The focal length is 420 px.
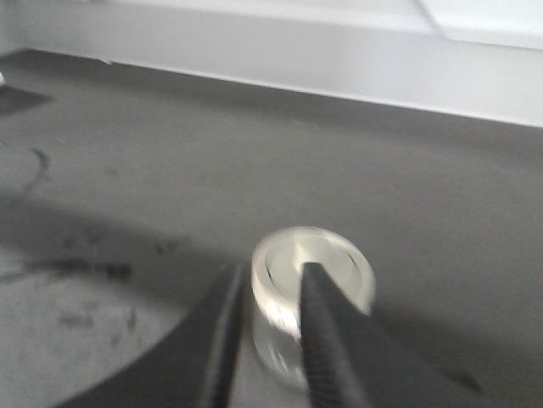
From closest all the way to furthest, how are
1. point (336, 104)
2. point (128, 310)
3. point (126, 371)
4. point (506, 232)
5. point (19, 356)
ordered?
1. point (126, 371)
2. point (19, 356)
3. point (128, 310)
4. point (506, 232)
5. point (336, 104)

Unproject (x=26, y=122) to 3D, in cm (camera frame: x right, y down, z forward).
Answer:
(-38.9, -11.0, 66.9)

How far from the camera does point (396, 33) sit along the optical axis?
714 millimetres

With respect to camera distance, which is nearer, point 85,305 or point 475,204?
point 85,305

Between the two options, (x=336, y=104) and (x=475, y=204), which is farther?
(x=336, y=104)

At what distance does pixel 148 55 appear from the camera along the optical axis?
0.93 meters

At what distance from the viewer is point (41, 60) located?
37.79 inches

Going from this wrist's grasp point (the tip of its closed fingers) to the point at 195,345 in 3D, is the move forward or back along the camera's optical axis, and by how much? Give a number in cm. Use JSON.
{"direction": "back", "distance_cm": 3.8}

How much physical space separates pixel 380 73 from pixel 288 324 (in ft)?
1.99

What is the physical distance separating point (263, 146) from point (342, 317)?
539 mm

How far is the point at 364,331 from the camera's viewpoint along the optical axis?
8.3 centimetres

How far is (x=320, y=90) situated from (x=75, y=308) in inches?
24.06

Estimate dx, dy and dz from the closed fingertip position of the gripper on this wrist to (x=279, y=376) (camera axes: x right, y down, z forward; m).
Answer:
(0.005, 0.104, 0.187)

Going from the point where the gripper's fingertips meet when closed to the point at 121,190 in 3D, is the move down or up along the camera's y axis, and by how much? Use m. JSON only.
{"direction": "up", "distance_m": 0.032}

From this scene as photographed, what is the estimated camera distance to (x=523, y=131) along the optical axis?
69.5cm

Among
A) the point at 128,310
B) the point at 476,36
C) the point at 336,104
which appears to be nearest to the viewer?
the point at 128,310

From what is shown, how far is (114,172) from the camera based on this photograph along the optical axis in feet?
1.79

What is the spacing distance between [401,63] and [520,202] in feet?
1.10

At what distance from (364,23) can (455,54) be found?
159mm

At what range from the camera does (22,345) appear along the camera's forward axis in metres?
0.32

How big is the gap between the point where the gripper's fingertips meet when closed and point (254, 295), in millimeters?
169

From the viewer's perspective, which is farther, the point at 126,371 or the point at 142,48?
the point at 142,48

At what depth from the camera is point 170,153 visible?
59.7cm

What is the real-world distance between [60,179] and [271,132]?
1.012ft

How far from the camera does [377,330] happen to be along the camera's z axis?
0.08 metres

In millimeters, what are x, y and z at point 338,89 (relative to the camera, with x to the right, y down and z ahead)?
(127, -198, 808)

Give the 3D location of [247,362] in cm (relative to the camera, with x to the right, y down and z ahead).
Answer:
(-1.9, 12.8, 31.7)
